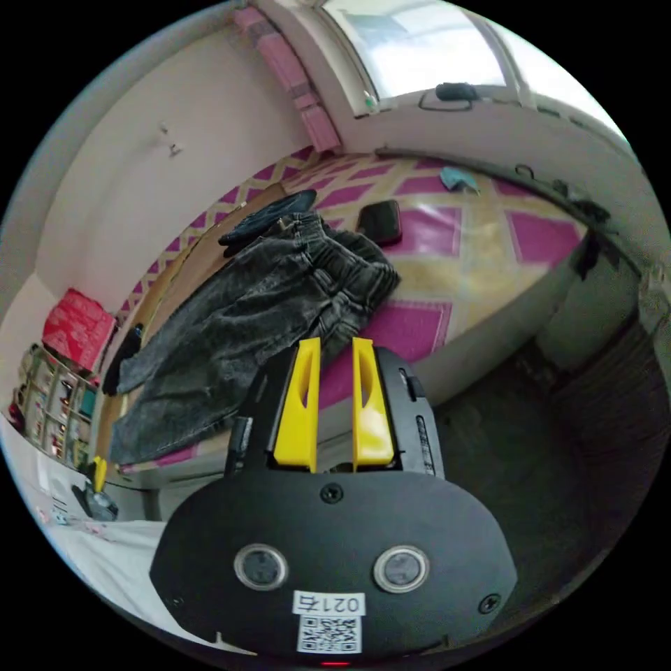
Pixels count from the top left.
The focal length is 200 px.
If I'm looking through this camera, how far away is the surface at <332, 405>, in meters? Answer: The camera is 0.298 meters from the surface at <332, 405>.
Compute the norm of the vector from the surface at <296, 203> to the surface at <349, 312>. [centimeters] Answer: Around 64.4 centimeters, point to point.
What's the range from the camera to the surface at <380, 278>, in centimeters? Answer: Somewhere near 30.4 centimeters.
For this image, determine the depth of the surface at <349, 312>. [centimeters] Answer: Roughly 30.8 centimeters.
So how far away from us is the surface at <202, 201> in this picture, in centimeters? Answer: Somewhere near 173.9 centimeters.
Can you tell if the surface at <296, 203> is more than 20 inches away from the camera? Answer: Yes
